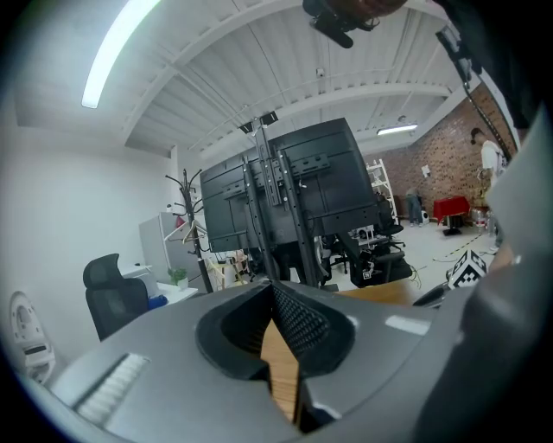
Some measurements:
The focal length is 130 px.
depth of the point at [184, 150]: 6.6 ft
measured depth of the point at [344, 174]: 2.1 ft
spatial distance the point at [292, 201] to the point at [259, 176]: 0.8 ft
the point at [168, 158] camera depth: 6.3 ft
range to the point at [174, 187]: 6.2 ft
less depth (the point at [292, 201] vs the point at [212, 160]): The point at [292, 201]
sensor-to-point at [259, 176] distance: 2.4 ft
